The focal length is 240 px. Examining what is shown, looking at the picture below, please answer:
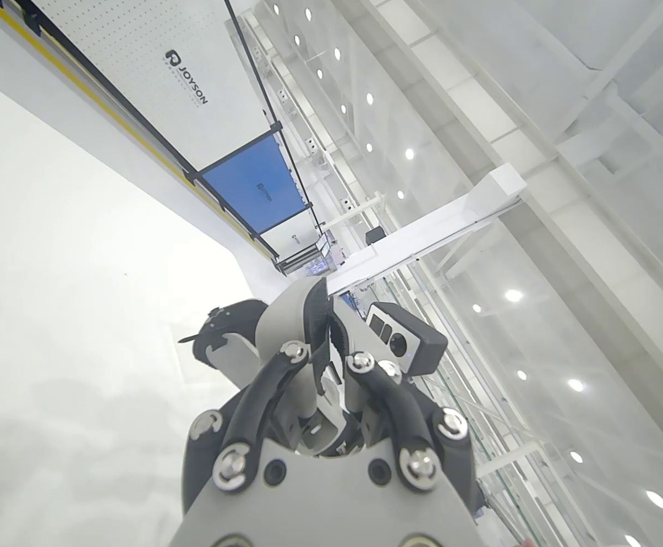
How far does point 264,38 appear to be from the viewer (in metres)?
4.73

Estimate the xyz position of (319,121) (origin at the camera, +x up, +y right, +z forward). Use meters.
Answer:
(3.011, -0.258, 5.003)

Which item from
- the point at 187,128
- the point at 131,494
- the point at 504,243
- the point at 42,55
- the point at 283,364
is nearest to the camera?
the point at 283,364

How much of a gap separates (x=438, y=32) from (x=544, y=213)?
2.80 metres

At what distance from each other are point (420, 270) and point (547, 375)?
2.30m

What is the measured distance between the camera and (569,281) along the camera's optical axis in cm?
274.1

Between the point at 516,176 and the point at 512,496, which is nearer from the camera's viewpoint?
the point at 516,176

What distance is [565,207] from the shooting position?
260.1 centimetres

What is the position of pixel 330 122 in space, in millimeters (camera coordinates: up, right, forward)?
(3013, -28, 5069)

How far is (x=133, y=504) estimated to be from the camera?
0.20 m

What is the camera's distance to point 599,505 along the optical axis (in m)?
3.22

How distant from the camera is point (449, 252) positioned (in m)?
4.01

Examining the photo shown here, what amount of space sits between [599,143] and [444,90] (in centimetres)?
171.7

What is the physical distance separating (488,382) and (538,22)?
15.098ft

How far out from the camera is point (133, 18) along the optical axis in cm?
113.4

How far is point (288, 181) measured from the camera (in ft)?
7.12

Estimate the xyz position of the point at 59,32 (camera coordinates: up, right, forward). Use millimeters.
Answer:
(1042, -1184, 1077)

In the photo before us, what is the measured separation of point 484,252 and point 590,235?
1170 millimetres

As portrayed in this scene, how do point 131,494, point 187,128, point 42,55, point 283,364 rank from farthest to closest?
point 187,128 → point 42,55 → point 131,494 → point 283,364

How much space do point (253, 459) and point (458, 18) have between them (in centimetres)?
473.3

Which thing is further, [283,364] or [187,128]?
[187,128]

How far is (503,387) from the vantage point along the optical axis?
4.06 meters

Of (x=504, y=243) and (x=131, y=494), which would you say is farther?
(x=504, y=243)
